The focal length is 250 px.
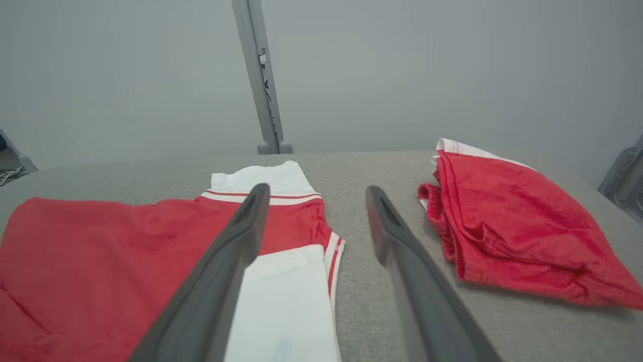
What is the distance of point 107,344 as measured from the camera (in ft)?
0.604

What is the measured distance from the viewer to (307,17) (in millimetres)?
571

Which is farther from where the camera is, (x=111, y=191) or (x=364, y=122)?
(x=364, y=122)

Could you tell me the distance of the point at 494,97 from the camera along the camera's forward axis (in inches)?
24.38

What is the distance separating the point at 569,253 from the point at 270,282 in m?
0.253

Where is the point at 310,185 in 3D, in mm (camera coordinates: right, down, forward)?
(-14, 11, 349)

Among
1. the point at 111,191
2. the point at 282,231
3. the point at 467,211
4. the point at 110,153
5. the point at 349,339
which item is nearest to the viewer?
the point at 349,339

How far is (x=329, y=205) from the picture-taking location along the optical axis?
310 mm

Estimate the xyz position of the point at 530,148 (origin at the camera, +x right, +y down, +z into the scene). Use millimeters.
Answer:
(589, -81, 678)

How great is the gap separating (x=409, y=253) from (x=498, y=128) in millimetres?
758

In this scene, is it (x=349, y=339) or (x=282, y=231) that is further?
(x=282, y=231)

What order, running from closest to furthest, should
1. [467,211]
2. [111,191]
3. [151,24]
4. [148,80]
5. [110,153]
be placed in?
1. [467,211]
2. [111,191]
3. [151,24]
4. [148,80]
5. [110,153]

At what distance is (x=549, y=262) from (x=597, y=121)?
0.716 meters

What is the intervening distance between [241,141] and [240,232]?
73.4cm

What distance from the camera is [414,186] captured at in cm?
33.2

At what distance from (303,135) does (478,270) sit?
607mm

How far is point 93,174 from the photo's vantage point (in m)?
0.458

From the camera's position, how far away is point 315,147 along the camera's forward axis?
757 millimetres

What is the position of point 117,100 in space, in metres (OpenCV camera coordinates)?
(-0.618, -0.235, 0.736)

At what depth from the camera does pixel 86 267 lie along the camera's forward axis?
24.4 cm

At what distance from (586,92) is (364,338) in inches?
31.99

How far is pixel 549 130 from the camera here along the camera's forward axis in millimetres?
646

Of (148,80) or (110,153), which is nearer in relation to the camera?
(148,80)
